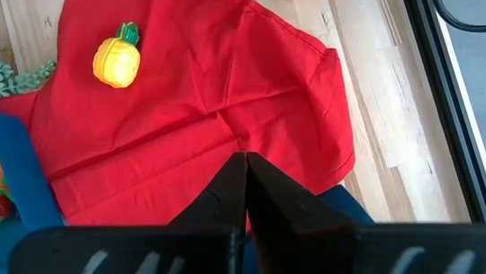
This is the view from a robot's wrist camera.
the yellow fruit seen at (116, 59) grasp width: 5cm
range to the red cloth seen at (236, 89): 35cm
